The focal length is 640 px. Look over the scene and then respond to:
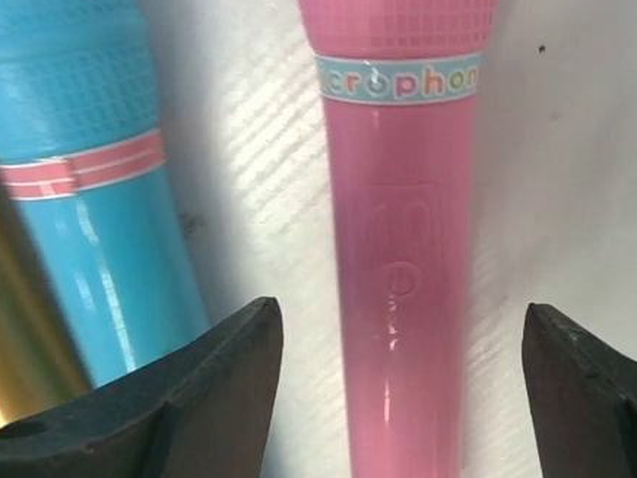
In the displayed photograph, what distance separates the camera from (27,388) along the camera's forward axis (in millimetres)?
192

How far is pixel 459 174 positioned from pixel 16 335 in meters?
0.131

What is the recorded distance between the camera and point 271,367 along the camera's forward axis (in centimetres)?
13.9

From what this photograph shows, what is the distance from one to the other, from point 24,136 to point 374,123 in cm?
7.7

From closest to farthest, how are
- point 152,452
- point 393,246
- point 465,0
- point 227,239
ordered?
point 152,452, point 465,0, point 393,246, point 227,239

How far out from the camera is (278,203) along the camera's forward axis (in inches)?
7.25

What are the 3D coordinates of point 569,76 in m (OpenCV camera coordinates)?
(0.064, -0.041, 0.154)

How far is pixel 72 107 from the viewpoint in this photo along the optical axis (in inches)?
5.77

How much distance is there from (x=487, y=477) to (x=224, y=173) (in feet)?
0.413

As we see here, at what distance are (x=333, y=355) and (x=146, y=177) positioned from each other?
0.077 meters

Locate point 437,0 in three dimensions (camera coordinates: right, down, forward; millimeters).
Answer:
(22, -45, 116)

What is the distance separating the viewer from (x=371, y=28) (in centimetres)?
12.0

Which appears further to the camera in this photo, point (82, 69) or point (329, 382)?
point (329, 382)

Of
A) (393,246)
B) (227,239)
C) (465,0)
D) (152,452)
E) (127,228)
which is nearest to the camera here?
(152,452)

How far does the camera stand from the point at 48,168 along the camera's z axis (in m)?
0.151

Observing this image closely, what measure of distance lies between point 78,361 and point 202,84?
0.091 m

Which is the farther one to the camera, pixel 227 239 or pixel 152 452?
pixel 227 239

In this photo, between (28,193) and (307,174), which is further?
(307,174)

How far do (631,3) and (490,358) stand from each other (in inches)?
4.13

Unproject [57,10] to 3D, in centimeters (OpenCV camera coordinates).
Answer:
(-5.3, -4.8, 14.0)

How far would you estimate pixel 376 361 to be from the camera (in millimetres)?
154

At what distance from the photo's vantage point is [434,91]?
125mm

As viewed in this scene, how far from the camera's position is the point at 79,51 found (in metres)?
0.144
